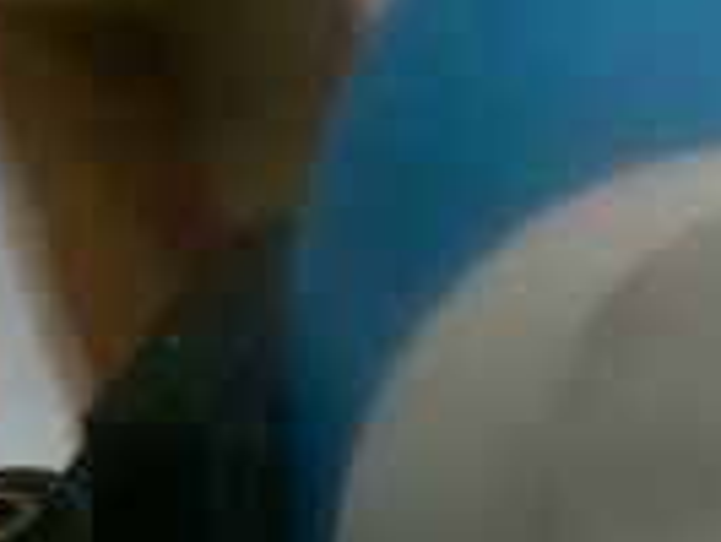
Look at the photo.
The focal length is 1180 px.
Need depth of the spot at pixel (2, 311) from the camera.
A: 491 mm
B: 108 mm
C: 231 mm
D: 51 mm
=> A
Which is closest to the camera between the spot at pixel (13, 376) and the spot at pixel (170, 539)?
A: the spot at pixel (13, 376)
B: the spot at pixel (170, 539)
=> B
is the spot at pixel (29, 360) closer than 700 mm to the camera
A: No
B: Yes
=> B
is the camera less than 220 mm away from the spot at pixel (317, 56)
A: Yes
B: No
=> B
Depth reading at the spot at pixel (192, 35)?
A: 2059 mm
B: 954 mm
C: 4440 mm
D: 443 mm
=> D
